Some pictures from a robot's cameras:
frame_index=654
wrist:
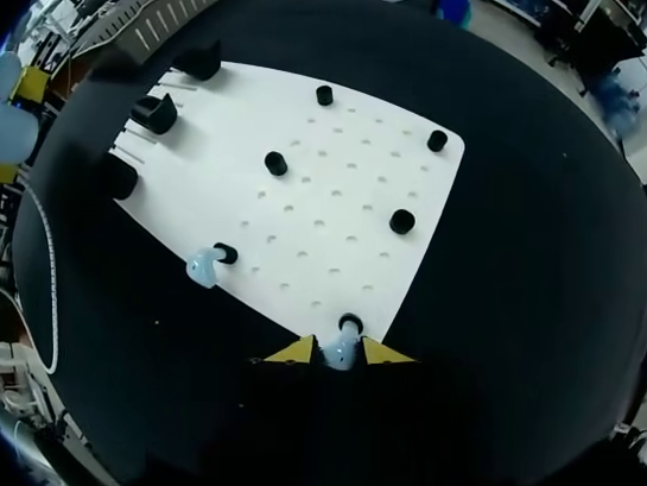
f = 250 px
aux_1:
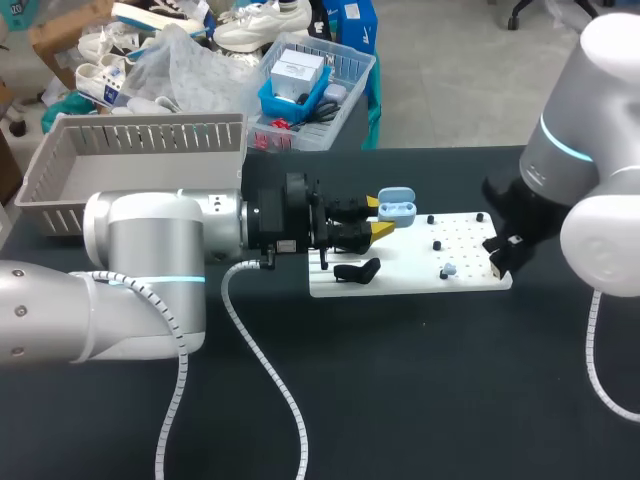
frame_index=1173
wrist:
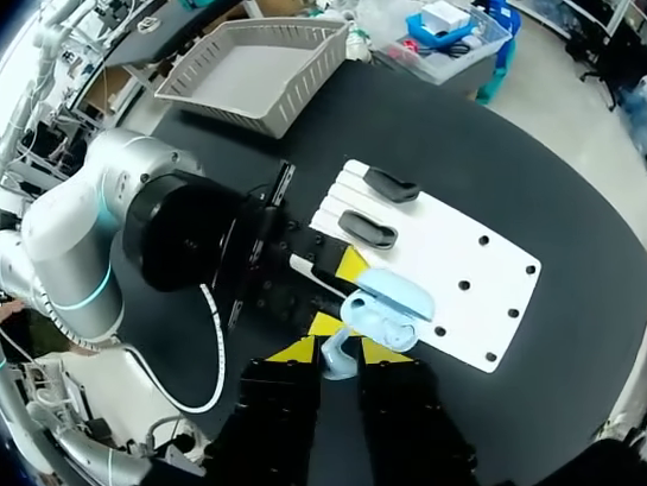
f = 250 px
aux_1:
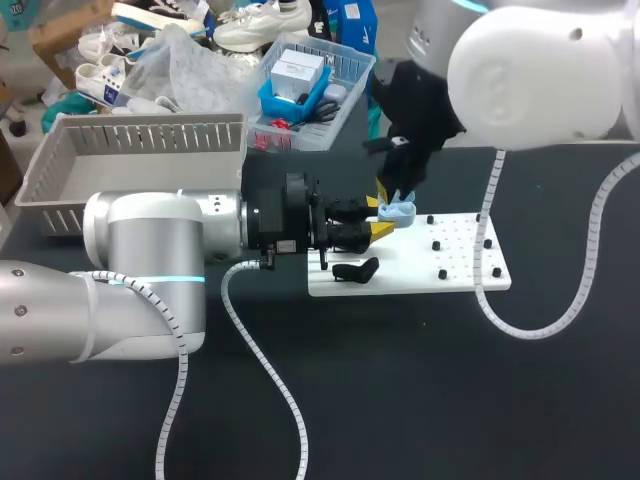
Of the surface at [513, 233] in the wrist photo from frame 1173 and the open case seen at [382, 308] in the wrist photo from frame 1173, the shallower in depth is the open case seen at [382, 308] in the wrist photo from frame 1173.
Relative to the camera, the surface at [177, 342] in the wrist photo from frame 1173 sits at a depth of thirty-four centimetres.
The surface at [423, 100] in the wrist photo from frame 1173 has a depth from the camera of thirty-two centimetres.
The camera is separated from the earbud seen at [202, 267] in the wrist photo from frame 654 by eleven centimetres.
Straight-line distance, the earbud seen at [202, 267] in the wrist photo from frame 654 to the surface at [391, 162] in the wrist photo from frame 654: twelve centimetres.
